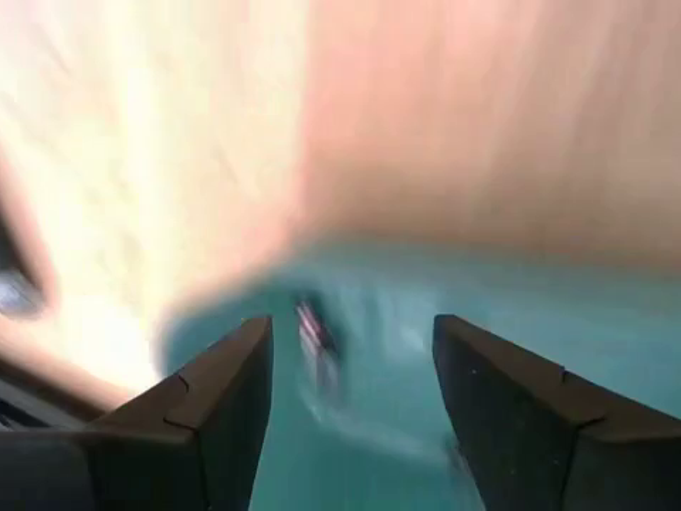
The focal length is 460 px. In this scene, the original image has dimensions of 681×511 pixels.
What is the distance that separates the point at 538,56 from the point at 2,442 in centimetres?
16.0

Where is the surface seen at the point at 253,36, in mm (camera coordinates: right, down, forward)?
(-33, -84, 174)

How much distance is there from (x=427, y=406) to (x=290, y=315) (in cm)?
7.8

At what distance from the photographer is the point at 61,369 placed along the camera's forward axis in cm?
34.9

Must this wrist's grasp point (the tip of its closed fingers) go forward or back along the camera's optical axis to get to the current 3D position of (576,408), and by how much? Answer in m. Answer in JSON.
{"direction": "back", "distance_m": 0.045}

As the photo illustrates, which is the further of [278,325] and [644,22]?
[278,325]

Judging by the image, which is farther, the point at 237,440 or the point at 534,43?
the point at 534,43

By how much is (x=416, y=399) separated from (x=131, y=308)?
7.03 inches

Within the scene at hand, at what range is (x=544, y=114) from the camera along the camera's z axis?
15.1 centimetres

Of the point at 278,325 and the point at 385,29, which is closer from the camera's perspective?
the point at 385,29

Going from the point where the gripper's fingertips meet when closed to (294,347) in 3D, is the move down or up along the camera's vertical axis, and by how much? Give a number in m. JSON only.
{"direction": "down", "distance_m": 0.025}

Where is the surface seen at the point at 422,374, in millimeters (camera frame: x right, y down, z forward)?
(37, 55, 213)

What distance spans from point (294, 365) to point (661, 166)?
0.171 meters

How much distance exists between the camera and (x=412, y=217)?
0.598ft

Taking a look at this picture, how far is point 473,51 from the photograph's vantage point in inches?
5.91

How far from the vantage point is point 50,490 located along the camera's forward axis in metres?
0.034

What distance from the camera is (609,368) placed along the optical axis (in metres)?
0.179

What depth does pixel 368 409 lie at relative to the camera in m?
0.234

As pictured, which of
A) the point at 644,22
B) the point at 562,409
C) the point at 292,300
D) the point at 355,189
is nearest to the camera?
the point at 562,409

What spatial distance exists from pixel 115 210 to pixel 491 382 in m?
0.226

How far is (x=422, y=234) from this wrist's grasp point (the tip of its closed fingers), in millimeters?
85

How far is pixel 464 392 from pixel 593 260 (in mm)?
100

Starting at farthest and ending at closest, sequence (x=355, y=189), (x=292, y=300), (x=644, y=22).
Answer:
(x=292, y=300) > (x=355, y=189) > (x=644, y=22)

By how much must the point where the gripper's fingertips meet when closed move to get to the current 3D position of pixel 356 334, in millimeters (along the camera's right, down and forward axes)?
(4, 17, 107)

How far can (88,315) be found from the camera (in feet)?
0.982

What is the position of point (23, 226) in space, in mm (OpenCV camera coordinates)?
(-205, -19, 283)

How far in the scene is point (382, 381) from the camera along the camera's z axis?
0.732 feet
